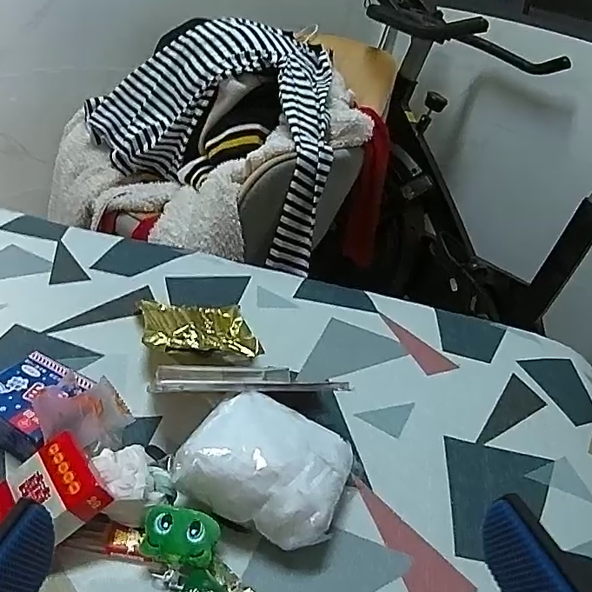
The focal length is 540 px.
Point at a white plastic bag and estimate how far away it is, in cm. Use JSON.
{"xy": [270, 472], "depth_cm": 33.8}
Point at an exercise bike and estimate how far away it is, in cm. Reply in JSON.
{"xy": [568, 258], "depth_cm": 93.2}
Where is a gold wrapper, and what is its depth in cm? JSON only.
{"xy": [196, 329], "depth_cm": 52.5}
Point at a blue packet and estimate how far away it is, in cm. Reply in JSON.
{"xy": [18, 402], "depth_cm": 38.1}
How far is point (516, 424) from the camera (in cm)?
50.7
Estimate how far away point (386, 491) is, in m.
0.413
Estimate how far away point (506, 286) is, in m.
1.072
